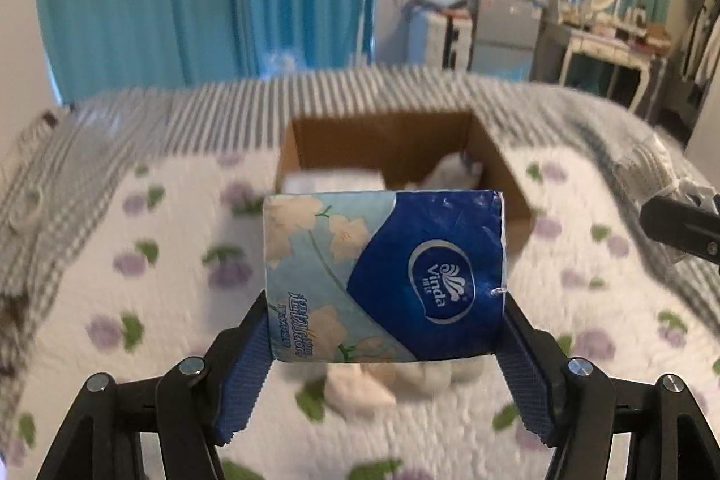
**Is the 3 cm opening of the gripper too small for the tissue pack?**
Yes.

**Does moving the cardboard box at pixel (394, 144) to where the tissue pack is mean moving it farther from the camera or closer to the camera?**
Closer.

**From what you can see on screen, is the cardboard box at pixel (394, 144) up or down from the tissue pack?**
Up.

